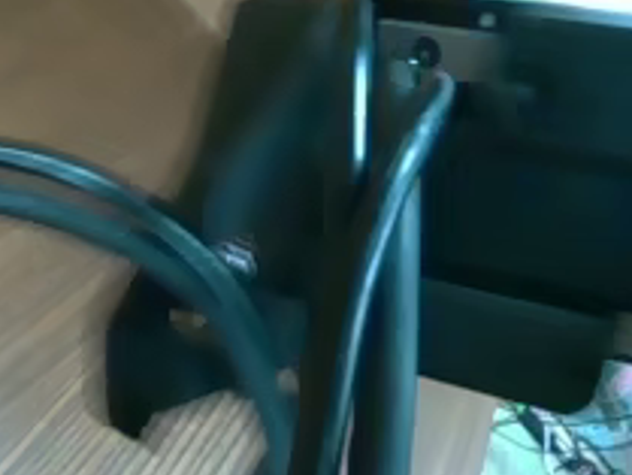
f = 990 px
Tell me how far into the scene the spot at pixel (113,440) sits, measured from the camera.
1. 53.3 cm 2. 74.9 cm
1
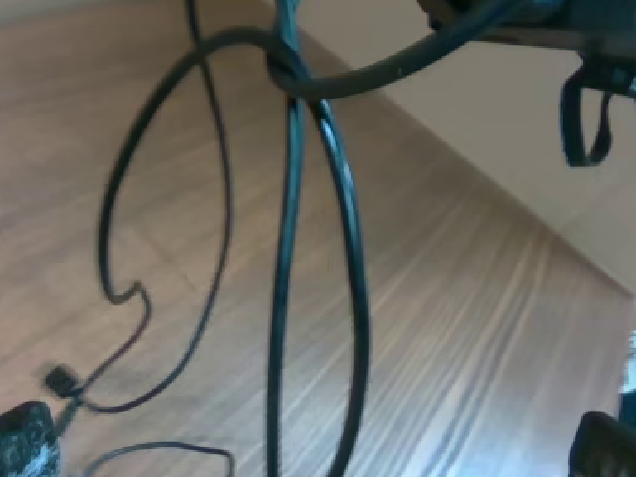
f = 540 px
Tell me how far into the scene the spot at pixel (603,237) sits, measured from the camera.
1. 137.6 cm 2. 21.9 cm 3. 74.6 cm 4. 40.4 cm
3
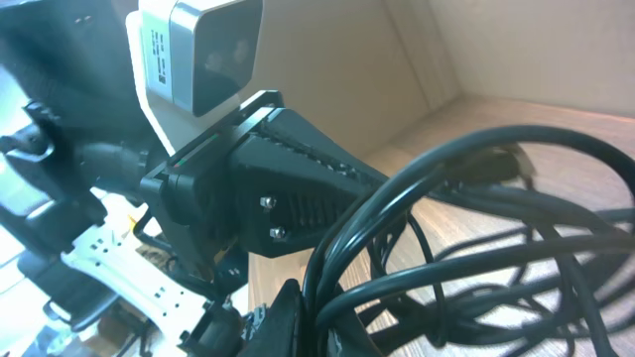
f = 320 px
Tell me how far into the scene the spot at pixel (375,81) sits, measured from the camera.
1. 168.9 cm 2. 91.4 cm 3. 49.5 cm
2
